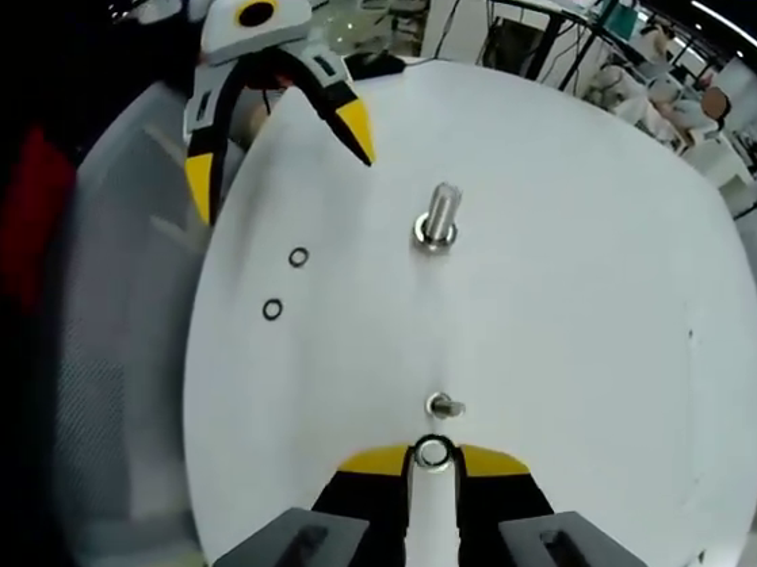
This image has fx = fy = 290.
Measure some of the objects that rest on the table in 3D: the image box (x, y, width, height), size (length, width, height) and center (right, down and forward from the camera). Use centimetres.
1. silver metal bolt: [413, 183, 49, 69]; [3.4, 2.5, 6.7]; [4.4, -4.7, 21.5] cm

